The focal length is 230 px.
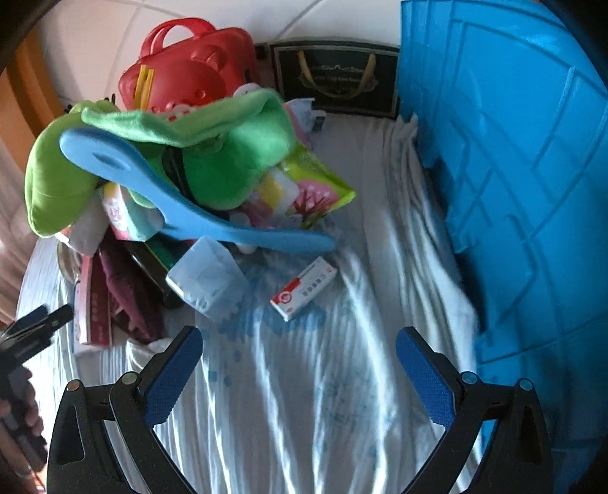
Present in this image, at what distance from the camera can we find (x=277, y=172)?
0.647ft

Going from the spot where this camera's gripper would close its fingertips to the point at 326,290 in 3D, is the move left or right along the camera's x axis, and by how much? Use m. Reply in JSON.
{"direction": "right", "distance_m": 0.025}

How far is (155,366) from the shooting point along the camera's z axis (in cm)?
7.0

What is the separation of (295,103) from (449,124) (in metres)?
0.208

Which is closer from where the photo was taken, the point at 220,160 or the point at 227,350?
the point at 220,160

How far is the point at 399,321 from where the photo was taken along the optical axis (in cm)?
20.9

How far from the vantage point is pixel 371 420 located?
0.165m

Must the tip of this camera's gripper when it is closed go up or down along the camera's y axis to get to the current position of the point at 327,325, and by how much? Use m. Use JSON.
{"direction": "down", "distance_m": 0.027}

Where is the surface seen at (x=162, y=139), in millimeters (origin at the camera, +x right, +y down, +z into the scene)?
(-86, -74, 113)

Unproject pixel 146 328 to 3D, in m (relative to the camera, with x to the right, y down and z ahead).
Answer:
(-0.168, 0.076, 0.208)

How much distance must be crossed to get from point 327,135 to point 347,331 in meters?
0.326

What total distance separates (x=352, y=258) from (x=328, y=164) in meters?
0.164

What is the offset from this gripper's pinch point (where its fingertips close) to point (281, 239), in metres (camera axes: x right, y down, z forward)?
(-0.018, -0.053, 0.081)

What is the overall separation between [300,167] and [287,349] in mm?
168

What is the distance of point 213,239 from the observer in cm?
20.4

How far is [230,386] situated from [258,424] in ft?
0.151

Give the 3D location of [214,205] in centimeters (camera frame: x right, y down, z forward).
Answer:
(-7.2, -4.5, 18.4)

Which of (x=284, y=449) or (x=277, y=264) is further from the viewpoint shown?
(x=277, y=264)

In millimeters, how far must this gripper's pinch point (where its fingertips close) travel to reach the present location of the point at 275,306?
101

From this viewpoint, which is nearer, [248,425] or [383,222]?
[248,425]

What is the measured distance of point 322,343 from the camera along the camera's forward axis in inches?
8.19

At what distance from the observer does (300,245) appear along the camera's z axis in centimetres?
22.7

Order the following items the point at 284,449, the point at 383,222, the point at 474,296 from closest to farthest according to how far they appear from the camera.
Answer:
the point at 284,449 < the point at 474,296 < the point at 383,222

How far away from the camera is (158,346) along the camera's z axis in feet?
0.703

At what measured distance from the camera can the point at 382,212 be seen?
276 mm

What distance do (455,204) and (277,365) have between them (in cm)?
25.4

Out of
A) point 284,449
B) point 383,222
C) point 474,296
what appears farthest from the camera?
point 383,222
